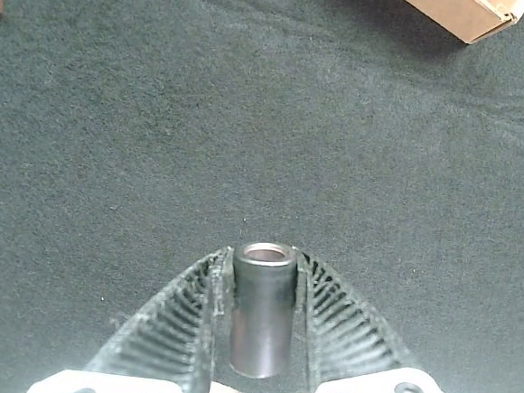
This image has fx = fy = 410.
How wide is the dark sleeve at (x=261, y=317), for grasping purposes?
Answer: 18 millimeters
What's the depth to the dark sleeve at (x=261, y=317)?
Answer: 122 millimeters
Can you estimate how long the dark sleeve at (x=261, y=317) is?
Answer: 41 millimeters
